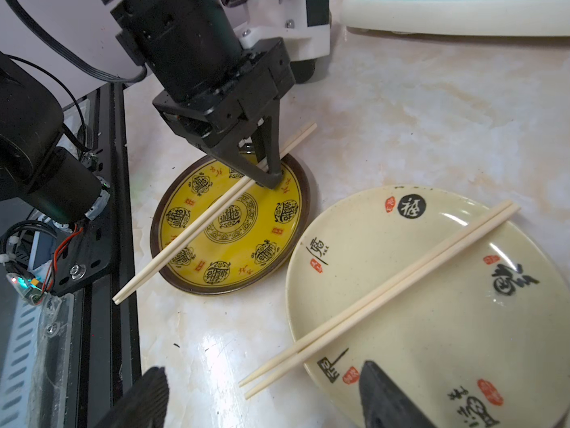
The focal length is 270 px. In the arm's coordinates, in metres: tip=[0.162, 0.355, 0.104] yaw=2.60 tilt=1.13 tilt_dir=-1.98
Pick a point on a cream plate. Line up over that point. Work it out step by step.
Cream plate: pixel (449, 328)
Going straight down, the gripper lands at: (304, 409)
Gap right in the picture ≈ 0.091 m
Gap up in the picture ≈ 0.036 m
Picture right, in the arm's axes = (cos(yaw), sin(yaw)) = (cos(2.60), sin(2.60)) = (-0.857, 0.516)
Picture up, in the arm's axes = (-sin(yaw), cos(yaw)) = (-0.516, -0.857)
Move = gap right · picture right + gap up · picture up = 0.091 · (-0.857, 0.516) + 0.036 · (-0.516, -0.857) = (-0.097, 0.016) m
Goal = tip + move = (0.162, 0.355) + (-0.097, 0.016) = (0.065, 0.371) m
Distance to move = √((-0.097)² + 0.016²) = 0.098 m
Lined up before moving (within 0.02 m)? 0.098 ≥ 0.02, so no
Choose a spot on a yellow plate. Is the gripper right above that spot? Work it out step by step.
Yellow plate: pixel (252, 227)
Going straight down, the gripper lands at: (304, 409)
Gap right in the picture ≈ -0.034 m
Gap up in the picture ≈ 0.129 m
Picture right, in the arm's axes = (cos(yaw), sin(yaw)) = (cos(2.60), sin(2.60)) = (-0.857, 0.516)
Picture up, in the arm's axes = (-sin(yaw), cos(yaw)) = (-0.516, -0.857)
Move = gap right · picture right + gap up · picture up = -0.034 · (-0.857, 0.516) + 0.129 · (-0.516, -0.857) = (-0.037, -0.128) m
Goal = tip + move = (0.162, 0.355) + (-0.037, -0.128) = (0.125, 0.227) m
Distance to move = √((-0.037)² + (-0.128)²) = 0.133 m
Lined up (within 0.02 m)? 0.133 ≥ 0.02, so no
